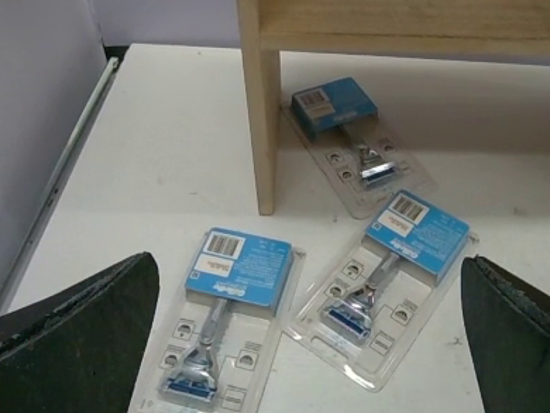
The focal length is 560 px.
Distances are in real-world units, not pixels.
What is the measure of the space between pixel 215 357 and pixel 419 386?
0.561 feet

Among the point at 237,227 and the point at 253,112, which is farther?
the point at 237,227

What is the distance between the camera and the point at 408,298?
49.8 centimetres

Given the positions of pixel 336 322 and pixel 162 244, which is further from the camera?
pixel 162 244

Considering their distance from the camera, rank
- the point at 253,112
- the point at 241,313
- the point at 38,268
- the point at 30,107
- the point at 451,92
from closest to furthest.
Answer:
the point at 253,112, the point at 241,313, the point at 38,268, the point at 30,107, the point at 451,92

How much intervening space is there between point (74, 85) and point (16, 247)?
0.716ft

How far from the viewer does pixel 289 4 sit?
429 millimetres

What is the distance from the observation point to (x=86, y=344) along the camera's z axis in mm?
110

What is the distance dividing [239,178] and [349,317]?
0.21 meters

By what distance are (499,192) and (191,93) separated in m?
0.39

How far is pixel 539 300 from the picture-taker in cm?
10.3

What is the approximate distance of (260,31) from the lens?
408 millimetres

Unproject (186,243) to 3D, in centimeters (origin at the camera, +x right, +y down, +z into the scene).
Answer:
(-8.5, 3.6, 55.5)

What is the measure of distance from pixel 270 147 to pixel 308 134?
135mm

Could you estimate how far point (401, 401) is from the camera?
442mm

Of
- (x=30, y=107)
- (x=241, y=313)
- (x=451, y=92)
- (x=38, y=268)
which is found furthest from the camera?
(x=451, y=92)

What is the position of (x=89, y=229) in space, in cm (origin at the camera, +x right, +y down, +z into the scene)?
(-18.3, 2.2, 57.1)

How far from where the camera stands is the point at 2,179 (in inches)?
22.60

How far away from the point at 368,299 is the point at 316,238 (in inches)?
3.51

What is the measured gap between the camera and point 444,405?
1.434ft

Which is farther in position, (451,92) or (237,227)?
(451,92)

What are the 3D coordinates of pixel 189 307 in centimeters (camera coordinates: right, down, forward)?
(-7.5, 9.0, 50.4)

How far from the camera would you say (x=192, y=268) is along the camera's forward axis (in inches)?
20.01
